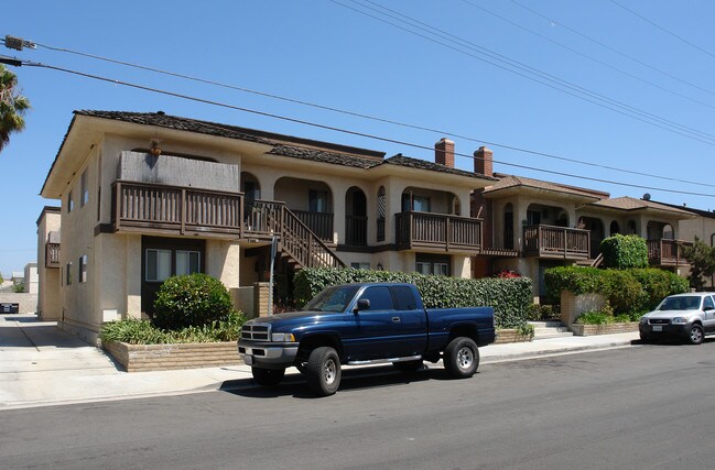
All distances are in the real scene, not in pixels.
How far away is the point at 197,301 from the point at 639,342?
1489 cm

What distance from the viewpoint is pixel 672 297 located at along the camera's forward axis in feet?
72.2

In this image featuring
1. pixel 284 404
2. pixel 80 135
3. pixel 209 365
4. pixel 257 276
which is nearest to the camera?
pixel 284 404

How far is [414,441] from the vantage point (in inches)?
302

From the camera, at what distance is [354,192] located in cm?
2617

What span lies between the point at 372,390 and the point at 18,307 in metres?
47.7

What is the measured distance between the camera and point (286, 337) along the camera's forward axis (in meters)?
11.0

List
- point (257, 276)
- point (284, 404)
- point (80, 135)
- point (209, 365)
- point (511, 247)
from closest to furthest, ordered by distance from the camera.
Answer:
1. point (284, 404)
2. point (209, 365)
3. point (80, 135)
4. point (257, 276)
5. point (511, 247)

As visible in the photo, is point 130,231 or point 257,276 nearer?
point 130,231

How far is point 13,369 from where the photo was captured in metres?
14.0

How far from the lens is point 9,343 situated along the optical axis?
1916 cm

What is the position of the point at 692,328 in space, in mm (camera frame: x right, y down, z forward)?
(10772, 3012, 20125)

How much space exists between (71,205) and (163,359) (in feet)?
43.3

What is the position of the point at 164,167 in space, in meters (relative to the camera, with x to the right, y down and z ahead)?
(-5.55, -1.93, 18.02)

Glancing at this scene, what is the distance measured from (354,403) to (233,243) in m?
10.0

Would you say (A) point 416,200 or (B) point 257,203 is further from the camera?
(A) point 416,200

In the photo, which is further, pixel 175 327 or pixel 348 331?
pixel 175 327

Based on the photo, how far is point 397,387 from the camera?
12.2 metres

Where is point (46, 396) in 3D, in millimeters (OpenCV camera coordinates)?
(-5562, 2900, 11203)

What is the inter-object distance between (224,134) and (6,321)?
21.9 metres

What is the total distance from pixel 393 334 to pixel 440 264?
14325mm

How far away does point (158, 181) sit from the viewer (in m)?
17.9

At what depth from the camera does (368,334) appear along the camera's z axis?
11906 millimetres
